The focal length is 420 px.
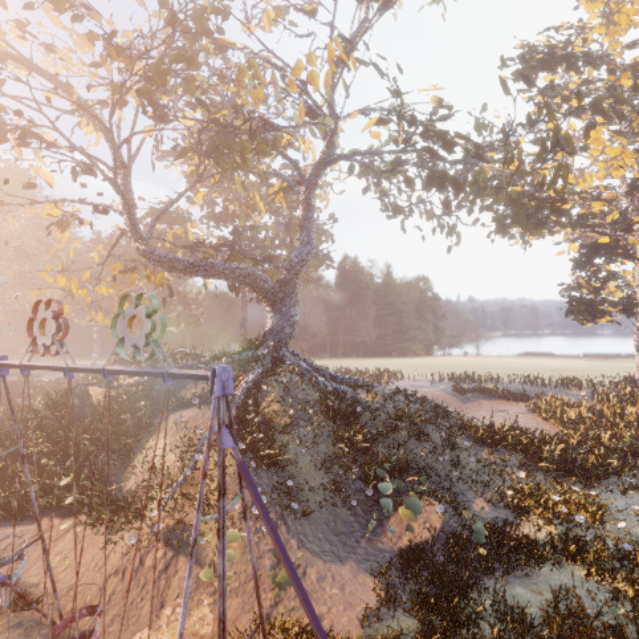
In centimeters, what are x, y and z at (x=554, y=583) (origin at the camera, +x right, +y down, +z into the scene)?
(600, 678, 1149)

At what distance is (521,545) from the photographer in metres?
13.2

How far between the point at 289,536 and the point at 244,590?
222 centimetres

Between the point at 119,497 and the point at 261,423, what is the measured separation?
5803mm

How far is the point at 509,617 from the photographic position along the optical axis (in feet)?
33.1

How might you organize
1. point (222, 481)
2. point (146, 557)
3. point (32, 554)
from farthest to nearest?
point (32, 554) > point (146, 557) > point (222, 481)

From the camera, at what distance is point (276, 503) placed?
1430 centimetres

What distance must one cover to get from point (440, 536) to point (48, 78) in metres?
27.1

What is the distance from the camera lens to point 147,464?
16.2 metres

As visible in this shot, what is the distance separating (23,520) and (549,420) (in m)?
29.8

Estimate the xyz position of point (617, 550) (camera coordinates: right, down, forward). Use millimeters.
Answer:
(8170, 6371, 12406)

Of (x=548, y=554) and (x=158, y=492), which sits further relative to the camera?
(x=158, y=492)

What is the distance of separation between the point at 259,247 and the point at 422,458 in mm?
31984

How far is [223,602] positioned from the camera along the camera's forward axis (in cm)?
611

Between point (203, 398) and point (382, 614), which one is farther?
point (203, 398)

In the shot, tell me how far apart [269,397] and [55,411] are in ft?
30.4

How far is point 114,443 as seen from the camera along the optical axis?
53.9 ft

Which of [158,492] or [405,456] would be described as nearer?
[158,492]

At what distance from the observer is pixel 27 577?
39.8 ft

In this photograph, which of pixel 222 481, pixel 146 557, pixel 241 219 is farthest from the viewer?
pixel 241 219

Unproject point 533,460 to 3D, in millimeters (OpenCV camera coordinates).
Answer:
(8763, 5801, 18215)

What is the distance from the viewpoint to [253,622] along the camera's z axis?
998 cm

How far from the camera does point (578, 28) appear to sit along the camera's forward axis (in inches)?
1383
